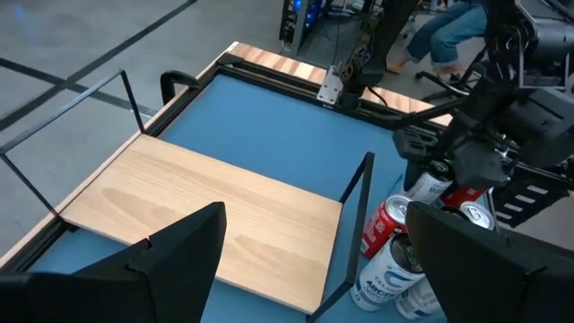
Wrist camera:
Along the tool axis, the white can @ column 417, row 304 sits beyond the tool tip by 24cm.
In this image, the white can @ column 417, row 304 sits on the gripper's right.
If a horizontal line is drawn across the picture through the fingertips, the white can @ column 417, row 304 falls below it.
